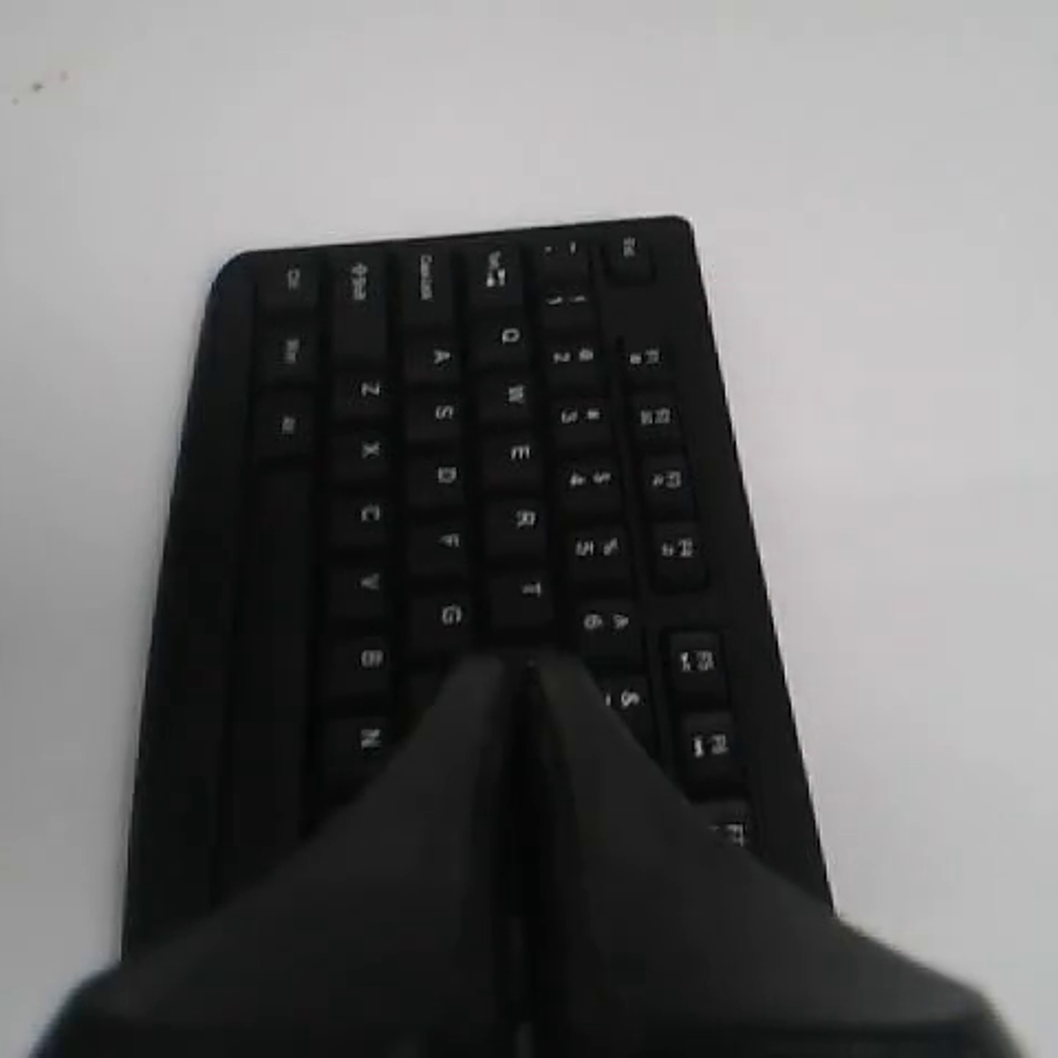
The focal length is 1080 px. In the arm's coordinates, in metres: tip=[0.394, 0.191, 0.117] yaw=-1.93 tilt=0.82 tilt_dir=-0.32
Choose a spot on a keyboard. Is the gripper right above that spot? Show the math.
Keyboard: pixel (457, 446)
Spot straight below the gripper: (521, 909)
Offset right in the picture: about -0.016 m
Offset up in the picture: about 0.108 m
Picture right, in the arm's axes = (cos(yaw), sin(yaw)) = (cos(-1.93), sin(-1.93)) = (-0.352, -0.936)
Picture up, in the arm's axes = (-sin(yaw), cos(yaw)) = (0.936, -0.352)
Move = offset right * picture right + offset up * picture up = -0.016 * (-0.352, -0.936) + 0.108 * (0.936, -0.352) = (0.107, -0.023) m
Target = tip + move = (0.394, 0.191) + (0.107, -0.023) = (0.501, 0.168) m
Distance to move = sqrt(0.107^2 + (-0.023)^2) = 0.109 m
Lined up (within 0.02 m)? 0.109 >= 0.02, so no
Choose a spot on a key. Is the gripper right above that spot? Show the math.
Key: pixel (281, 413)
Spot straight below the gripper: (521, 909)
Offset right in the picture: about -0.063 m
Offset up in the picture: about 0.119 m
Picture right, in the arm's axes = (cos(yaw), sin(yaw)) = (cos(-1.93), sin(-1.93)) = (-0.352, -0.936)
Picture up, in the arm's axes = (-sin(yaw), cos(yaw)) = (0.936, -0.352)
Move = offset right * picture right + offset up * picture up = -0.063 * (-0.352, -0.936) + 0.119 * (0.936, -0.352) = (0.134, 0.017) m
Target = tip + move = (0.394, 0.191) + (0.134, 0.017) = (0.528, 0.208) m
Distance to move = sqrt(0.134^2 + 0.017^2) = 0.135 m
Lined up (within 0.02 m)? 0.135 >= 0.02, so no
